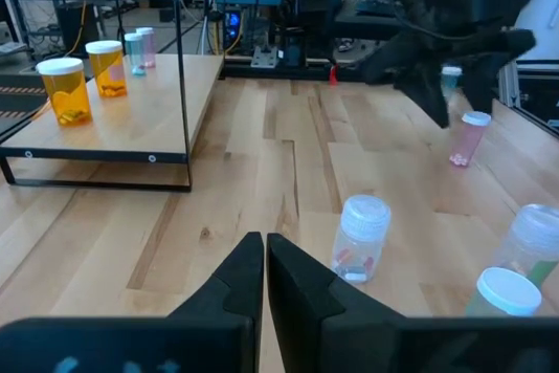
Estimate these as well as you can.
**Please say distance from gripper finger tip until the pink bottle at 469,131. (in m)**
roughly 0.362 metres

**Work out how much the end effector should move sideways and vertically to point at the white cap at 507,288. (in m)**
right 0.134 metres and down 0.055 metres

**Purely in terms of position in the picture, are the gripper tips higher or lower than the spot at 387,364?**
higher

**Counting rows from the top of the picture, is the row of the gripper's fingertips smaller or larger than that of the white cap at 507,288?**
smaller

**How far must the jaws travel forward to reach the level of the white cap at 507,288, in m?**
roughly 0.053 metres

